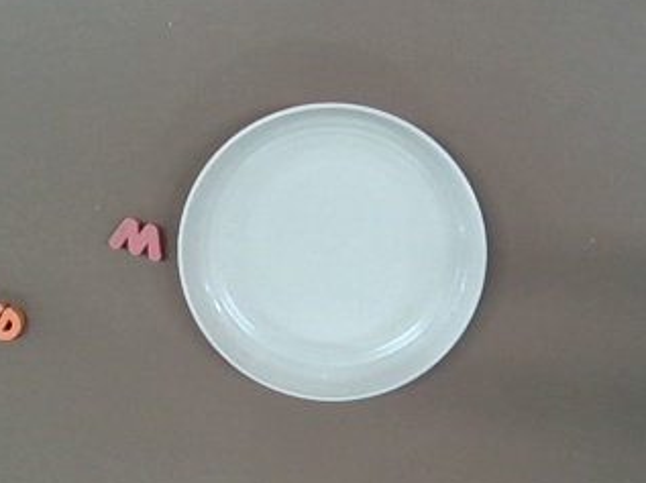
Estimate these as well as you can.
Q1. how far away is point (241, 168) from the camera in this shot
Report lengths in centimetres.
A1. Approximately 51.1 centimetres

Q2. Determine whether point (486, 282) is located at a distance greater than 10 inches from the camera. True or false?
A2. True

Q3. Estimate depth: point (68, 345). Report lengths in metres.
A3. Approximately 0.560 metres

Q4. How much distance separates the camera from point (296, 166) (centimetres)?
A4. Approximately 51.4 centimetres

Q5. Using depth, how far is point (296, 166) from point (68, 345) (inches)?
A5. Approximately 8.2 inches

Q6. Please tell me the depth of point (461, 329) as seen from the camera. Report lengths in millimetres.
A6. Approximately 516 millimetres

